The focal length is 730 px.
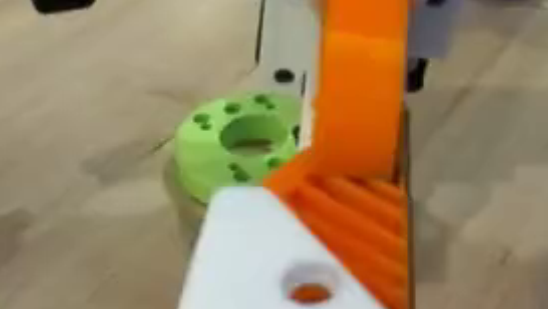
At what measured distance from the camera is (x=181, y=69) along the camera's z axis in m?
0.52

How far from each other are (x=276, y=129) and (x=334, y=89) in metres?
0.28

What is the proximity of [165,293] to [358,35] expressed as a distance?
0.769 feet

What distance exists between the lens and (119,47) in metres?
0.54

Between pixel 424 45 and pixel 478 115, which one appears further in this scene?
pixel 478 115

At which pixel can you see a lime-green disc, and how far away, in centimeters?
(237,131), 43.9 centimeters

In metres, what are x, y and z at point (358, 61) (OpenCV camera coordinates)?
(0.019, -0.021, 0.161)

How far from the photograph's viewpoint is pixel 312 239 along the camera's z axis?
144 millimetres

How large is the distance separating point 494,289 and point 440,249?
0.04 metres

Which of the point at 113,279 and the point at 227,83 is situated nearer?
the point at 113,279

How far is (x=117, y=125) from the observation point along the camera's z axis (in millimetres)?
471

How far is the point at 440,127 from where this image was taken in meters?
0.45

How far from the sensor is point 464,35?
533 millimetres

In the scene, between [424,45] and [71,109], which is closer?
[424,45]

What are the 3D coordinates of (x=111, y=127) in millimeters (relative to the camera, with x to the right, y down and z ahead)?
(-97, -17, 470)

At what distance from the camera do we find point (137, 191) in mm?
424

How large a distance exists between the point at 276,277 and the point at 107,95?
0.38m

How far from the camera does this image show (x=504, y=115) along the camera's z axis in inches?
17.93
